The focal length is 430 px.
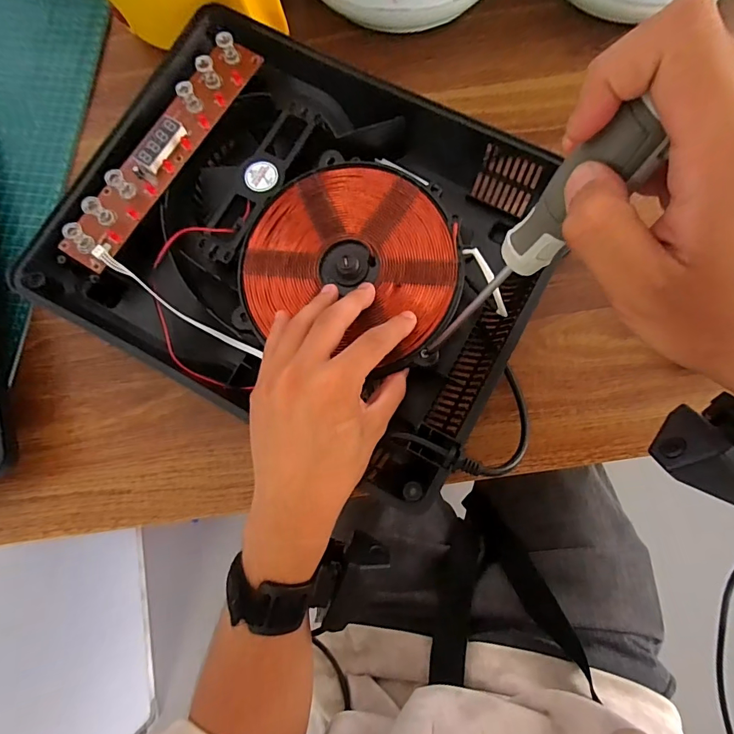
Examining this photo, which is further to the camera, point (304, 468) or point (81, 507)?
point (81, 507)

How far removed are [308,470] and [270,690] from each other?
0.148 meters

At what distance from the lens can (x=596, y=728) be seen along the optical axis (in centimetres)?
25.4

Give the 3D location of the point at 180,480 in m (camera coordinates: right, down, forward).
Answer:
(-0.142, 0.091, 0.344)

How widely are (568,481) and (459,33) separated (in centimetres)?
47.5

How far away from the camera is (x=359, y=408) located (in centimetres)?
25.4

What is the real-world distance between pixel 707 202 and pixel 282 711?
0.343 meters

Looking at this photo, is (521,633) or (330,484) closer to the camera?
(330,484)

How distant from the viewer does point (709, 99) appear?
117mm

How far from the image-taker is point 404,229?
31.8 cm

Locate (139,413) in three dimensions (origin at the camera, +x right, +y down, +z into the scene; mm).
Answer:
(-179, 41, 363)

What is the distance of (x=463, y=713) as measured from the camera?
0.289 metres

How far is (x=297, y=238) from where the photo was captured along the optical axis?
13.03 inches

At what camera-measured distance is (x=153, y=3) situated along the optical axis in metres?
0.413

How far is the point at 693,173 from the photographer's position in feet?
0.403

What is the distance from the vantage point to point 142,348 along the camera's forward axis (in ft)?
1.068

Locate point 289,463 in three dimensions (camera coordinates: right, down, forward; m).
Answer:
(-0.041, 0.056, 0.241)

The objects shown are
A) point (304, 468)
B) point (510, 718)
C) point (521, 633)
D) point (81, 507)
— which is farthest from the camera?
point (521, 633)

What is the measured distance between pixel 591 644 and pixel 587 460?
23.0cm

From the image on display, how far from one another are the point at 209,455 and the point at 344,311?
0.535 ft

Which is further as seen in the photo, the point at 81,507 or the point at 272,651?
the point at 81,507

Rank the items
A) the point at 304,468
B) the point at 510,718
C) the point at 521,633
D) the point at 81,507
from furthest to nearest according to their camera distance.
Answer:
the point at 521,633
the point at 81,507
the point at 510,718
the point at 304,468

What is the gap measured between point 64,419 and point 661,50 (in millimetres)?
425
